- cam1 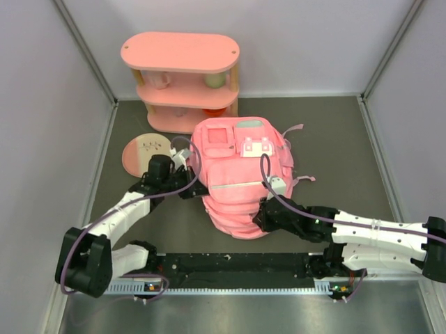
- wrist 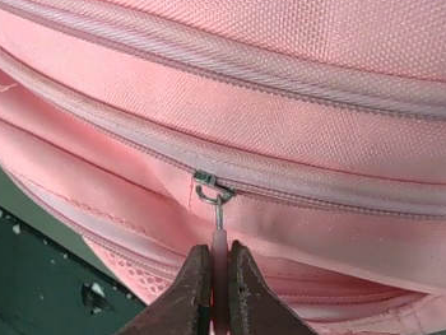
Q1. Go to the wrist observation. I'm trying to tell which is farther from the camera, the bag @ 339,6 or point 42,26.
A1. point 42,26

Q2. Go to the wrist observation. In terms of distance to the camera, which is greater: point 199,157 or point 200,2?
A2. point 199,157

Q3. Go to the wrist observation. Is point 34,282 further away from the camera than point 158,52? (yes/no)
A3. Yes.

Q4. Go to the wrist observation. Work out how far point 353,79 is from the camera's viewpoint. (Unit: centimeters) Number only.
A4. 11.0

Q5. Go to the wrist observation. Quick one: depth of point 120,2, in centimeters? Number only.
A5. 12.3

